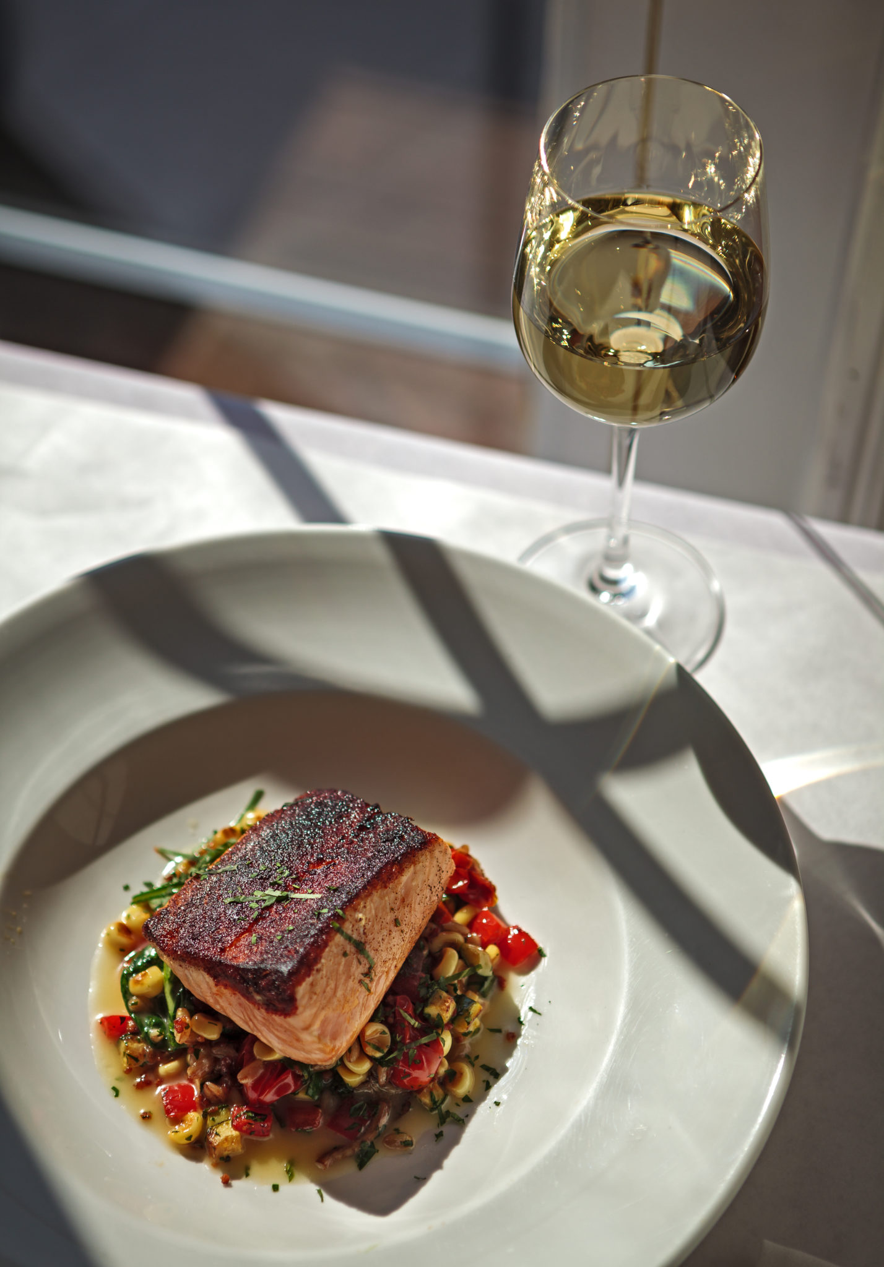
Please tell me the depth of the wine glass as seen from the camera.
The camera is 56.4cm from the wine glass.

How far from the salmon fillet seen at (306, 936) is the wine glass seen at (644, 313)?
Just about 22.7cm.

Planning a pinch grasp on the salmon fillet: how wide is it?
6.4cm

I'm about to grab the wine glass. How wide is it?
8.0cm or so.

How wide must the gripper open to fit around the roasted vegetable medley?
Just about 12.9cm.

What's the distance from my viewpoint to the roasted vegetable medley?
The roasted vegetable medley sits about 51.6cm away.

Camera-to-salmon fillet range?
It's about 50.3cm away.

